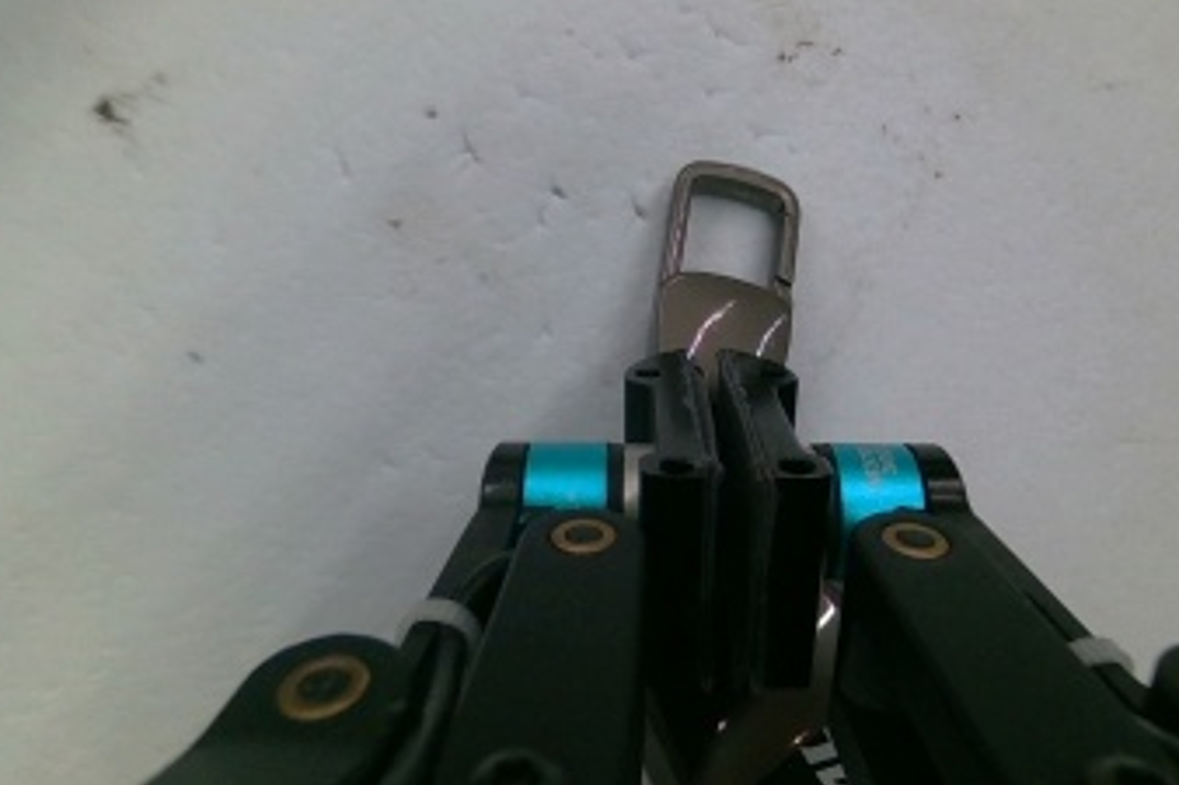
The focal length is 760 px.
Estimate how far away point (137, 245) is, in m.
0.120
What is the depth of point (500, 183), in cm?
12.6
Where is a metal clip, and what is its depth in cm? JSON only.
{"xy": [720, 312], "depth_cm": 10.1}
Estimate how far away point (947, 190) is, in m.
0.131
